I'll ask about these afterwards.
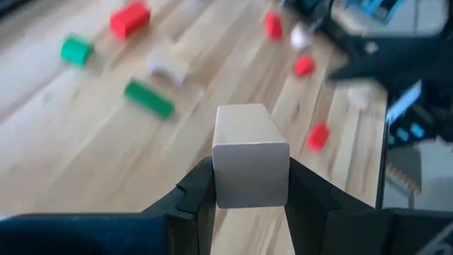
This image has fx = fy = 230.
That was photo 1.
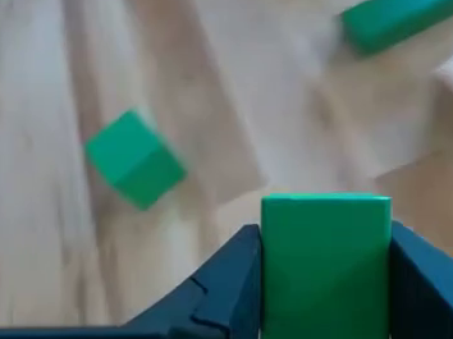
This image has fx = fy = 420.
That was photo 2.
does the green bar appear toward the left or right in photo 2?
right
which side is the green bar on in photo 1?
left
